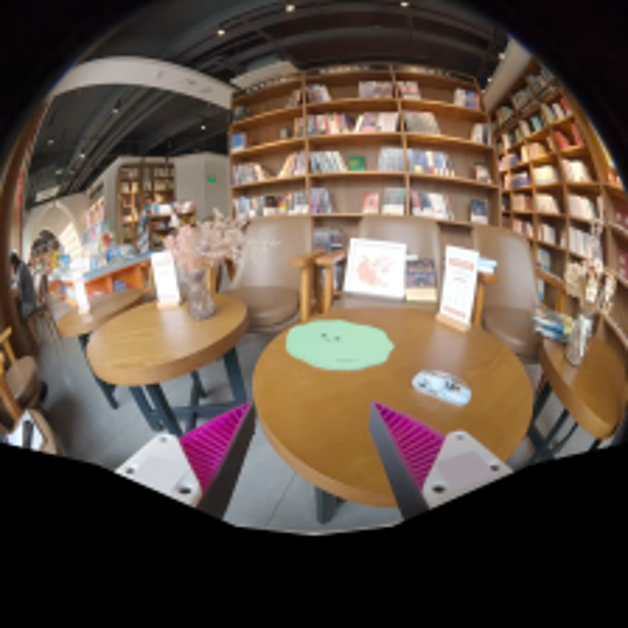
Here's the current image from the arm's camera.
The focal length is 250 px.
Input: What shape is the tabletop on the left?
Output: It is round.
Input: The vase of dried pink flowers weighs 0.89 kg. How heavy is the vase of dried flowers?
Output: It weighs 0.89 kg.
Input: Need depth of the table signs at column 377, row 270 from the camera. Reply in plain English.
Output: The camera is 119.9 centimetres from the table signs at column 377, row 270.
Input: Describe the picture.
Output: A gripper with magenta ribbed fingers faces round tables and brown chairs in a bookshop-like space lined with full bookshelves.
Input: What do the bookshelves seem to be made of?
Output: They seem to be made of wood.
